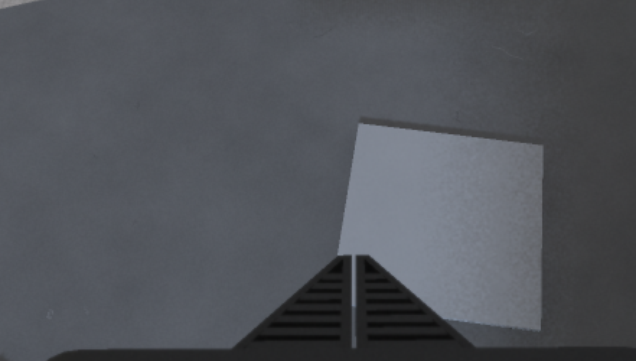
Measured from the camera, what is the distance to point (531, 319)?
210 millimetres

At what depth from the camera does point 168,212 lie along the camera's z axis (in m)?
0.24

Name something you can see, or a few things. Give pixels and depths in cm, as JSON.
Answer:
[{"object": "tile", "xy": [450, 221], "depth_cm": 22.6}]

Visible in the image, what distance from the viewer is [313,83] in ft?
0.85

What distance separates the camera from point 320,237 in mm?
229

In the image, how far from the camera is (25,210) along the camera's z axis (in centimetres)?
24.0

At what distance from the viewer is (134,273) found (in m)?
0.23

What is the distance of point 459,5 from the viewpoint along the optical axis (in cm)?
27.2
